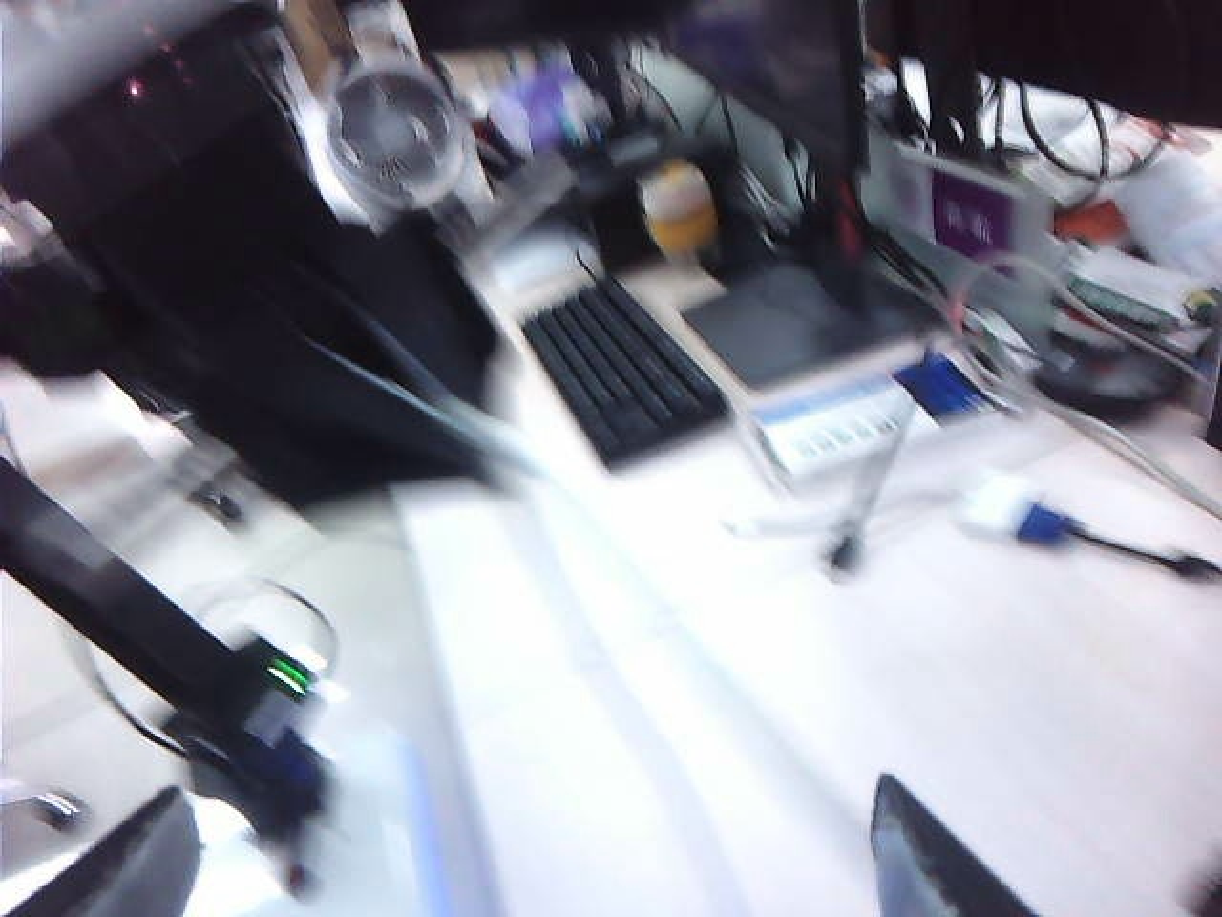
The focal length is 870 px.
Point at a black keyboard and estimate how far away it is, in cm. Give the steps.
Pixel: (634, 392)
Opposite edges: (566, 403), (673, 338)
Size in pixels = √((673 − 566)² + (403 − 338)²) = 125 px
Real size ≈ 13.8 cm
Distance from the camera = focal length × real size / size in pixels = 870 × 13.8 / 125 = 96.0 cm
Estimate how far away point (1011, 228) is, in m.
0.768
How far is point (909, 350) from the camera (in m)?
0.874
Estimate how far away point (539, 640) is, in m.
0.686
